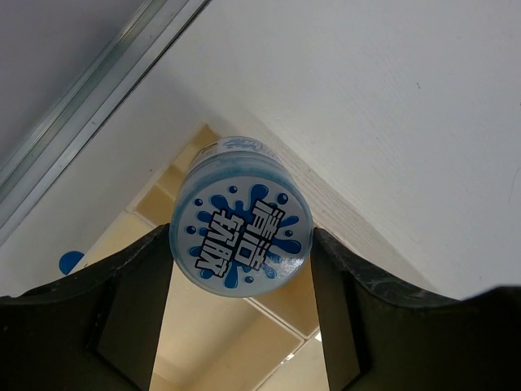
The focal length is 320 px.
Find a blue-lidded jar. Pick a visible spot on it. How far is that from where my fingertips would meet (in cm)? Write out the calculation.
Where the fingertips would meet: at (242, 234), depth ≈ 14.9 cm
Blue-lidded jar: at (241, 227), depth ≈ 13.7 cm
Ahead = object depth - fingertip depth = 13.7 - 14.9 = -1.2 cm
Right of the fingertips ≈ 0.0 cm
Down from the fingertips ≈ -0.4 cm
Distance = √(ahead² + right² + down²) = √((-1.2)² + 0.0² + (-0.4)²) = 1.3 cm
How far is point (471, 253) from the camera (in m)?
0.336
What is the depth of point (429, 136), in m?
0.294
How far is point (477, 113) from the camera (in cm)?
29.5
